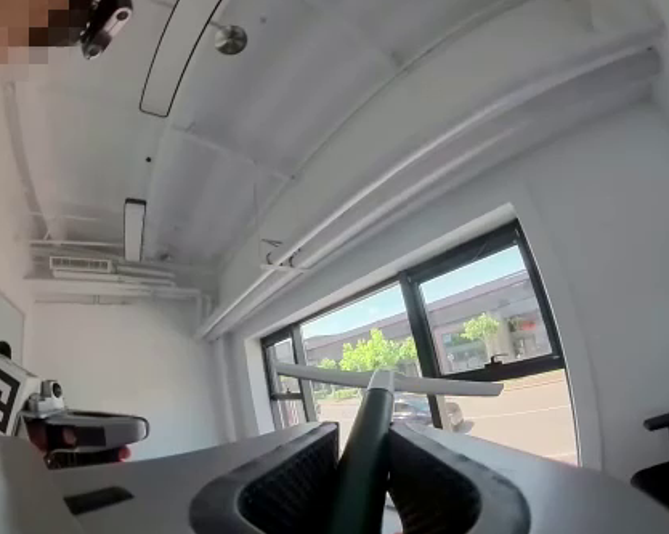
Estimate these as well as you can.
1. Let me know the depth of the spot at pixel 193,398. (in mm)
3374 millimetres.
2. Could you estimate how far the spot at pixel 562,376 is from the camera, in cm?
98.9 centimetres.
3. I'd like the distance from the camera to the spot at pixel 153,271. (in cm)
345.0 centimetres.
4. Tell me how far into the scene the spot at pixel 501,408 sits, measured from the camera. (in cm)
121.4 centimetres.
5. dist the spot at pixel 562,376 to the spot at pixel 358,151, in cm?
214.7 centimetres.
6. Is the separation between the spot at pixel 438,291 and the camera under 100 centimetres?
No.
